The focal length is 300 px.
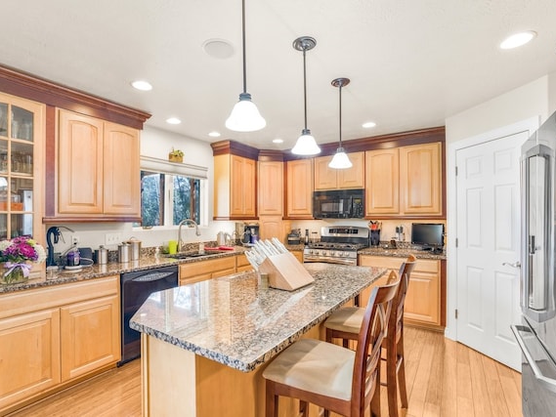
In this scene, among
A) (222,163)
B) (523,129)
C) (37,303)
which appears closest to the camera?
(37,303)

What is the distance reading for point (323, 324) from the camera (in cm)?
201

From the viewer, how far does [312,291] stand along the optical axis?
1743mm

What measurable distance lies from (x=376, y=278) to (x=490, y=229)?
1583 mm

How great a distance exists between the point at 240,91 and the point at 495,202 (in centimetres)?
257

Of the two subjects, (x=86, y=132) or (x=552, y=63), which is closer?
(x=552, y=63)

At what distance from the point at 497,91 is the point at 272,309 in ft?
9.17

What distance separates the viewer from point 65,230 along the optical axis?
9.05ft

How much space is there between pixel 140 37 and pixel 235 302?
5.45ft

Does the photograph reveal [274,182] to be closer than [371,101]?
No

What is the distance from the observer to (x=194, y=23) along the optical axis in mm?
1683

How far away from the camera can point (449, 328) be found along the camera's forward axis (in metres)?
3.42

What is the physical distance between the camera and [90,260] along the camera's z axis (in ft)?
9.15

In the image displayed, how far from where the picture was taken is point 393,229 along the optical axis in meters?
4.43

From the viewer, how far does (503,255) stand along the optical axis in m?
2.85

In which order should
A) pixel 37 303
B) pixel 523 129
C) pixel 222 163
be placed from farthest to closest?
pixel 222 163
pixel 523 129
pixel 37 303

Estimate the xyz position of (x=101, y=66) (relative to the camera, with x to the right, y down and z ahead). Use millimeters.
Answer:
(-1290, -1032, 2137)

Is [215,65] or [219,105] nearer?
[215,65]

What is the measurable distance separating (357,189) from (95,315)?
3.45 m

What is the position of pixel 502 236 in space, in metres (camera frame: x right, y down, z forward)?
(2.05, 0.26, 2.86)

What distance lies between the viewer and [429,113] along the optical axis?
10.8 feet

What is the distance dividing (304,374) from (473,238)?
8.80 ft

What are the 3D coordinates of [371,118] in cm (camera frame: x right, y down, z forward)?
(104, -100, 341)
